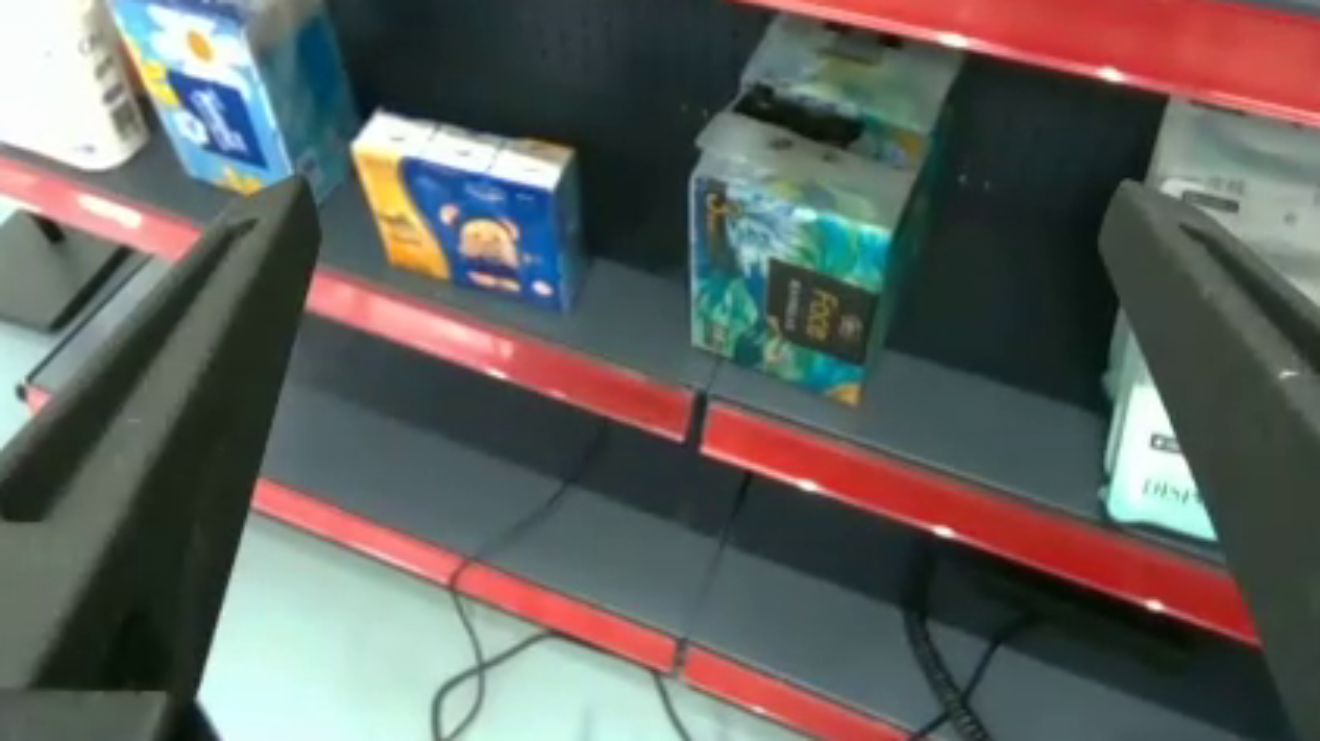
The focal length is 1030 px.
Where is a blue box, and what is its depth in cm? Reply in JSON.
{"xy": [236, 51], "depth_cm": 73.3}
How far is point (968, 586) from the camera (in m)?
0.990
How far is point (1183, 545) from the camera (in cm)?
65.4
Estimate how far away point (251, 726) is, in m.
1.085
